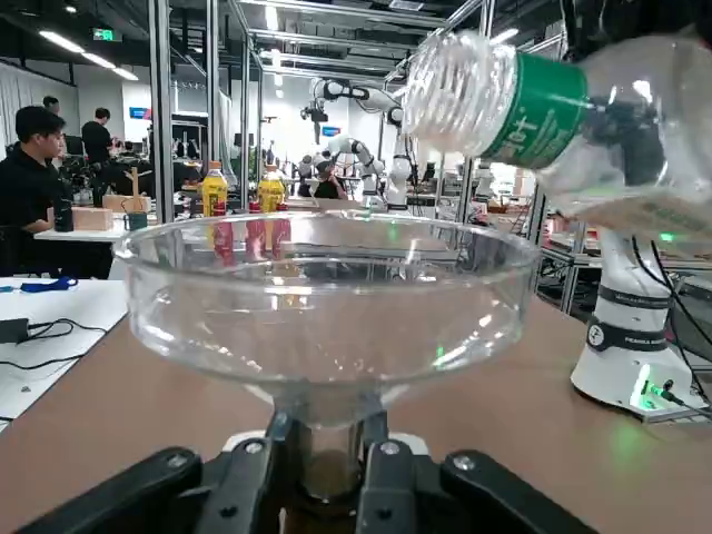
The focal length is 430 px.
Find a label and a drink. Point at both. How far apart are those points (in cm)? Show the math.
Label: at (550, 102), depth ≈ 19.6 cm
Drink: at (612, 127), depth ≈ 19.8 cm
Gap in the image plane ≈ 3.2 cm
Depth gap = 19.8 − 19.6 = 0.2 cm
Straight-line distance = √(gap in the image plane² + depth gap²) = √(3.2² + 0.2²) = 3.2 cm
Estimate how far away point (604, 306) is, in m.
0.761
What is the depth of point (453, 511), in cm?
9.8
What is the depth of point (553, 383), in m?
0.830
